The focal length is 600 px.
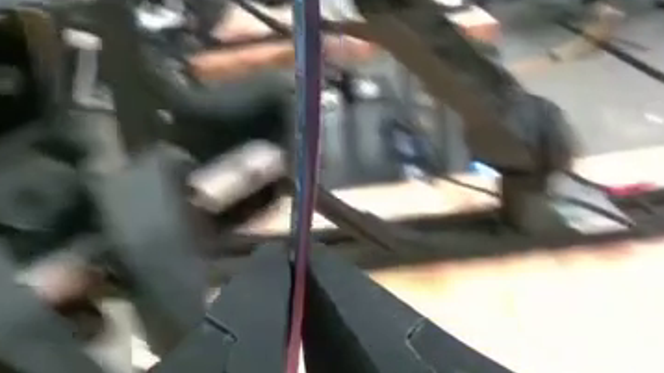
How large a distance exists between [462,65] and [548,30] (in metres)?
4.35

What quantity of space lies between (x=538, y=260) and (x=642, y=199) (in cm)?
13.6

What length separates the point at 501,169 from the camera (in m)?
0.61

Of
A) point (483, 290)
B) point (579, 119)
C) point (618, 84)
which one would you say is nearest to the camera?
point (483, 290)

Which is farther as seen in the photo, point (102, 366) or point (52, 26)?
point (52, 26)

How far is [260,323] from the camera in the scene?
0.07m

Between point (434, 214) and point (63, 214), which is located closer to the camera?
point (63, 214)

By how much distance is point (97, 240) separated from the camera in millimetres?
165

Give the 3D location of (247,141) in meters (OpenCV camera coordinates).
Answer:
(-0.029, -0.015, 0.202)

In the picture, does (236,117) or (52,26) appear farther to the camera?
(236,117)

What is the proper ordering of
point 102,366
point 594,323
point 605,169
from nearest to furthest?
point 102,366, point 594,323, point 605,169

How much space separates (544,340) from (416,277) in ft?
0.45

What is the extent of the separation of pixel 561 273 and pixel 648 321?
8.7 cm

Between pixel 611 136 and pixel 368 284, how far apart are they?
308.6 centimetres

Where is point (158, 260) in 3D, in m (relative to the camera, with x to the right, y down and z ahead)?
(-0.042, 0.018, 0.143)

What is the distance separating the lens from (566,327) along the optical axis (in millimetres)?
528

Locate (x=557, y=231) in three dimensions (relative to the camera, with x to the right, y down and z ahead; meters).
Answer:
(0.216, 0.043, 0.626)

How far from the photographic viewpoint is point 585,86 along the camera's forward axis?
11.578 ft

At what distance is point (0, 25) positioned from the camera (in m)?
0.14

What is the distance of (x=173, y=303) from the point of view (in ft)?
0.44

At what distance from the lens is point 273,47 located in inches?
50.66

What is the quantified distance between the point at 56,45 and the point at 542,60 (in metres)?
4.17

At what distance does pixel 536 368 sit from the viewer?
1.605 feet
